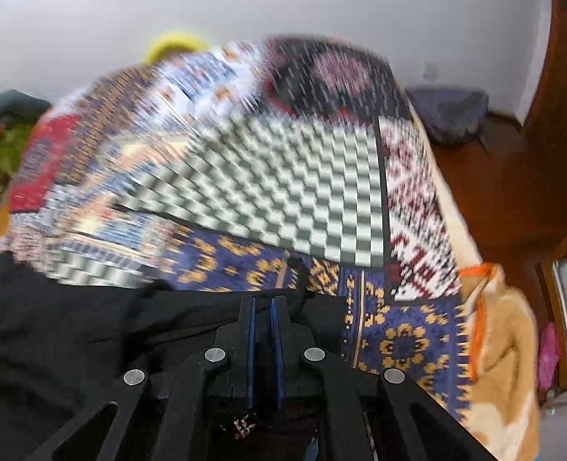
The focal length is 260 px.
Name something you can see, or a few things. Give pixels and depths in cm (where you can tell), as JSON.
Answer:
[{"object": "black garment", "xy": [57, 341]}, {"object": "patchwork quilt", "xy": [275, 199], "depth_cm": 25.4}]

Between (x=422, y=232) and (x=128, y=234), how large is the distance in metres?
0.272

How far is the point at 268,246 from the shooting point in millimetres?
215

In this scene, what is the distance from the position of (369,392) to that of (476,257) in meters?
0.245

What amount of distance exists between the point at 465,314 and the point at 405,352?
0.057m

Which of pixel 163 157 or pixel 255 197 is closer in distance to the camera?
pixel 255 197

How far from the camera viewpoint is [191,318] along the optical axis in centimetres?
14.1

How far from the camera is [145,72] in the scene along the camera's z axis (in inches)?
14.74

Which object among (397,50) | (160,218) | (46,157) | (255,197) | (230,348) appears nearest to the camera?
(230,348)

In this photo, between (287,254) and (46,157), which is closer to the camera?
(287,254)

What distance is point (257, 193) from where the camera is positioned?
256 mm

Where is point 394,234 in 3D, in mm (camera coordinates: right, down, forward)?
(106, 3, 230)

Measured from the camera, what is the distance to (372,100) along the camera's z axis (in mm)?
326

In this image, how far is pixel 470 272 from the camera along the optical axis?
0.204m

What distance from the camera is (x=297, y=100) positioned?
31.9 cm

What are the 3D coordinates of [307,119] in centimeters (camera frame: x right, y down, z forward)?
(3.4, -14.4, 31.2)

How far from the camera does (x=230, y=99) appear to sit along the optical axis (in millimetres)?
315

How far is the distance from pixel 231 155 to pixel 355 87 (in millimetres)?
220
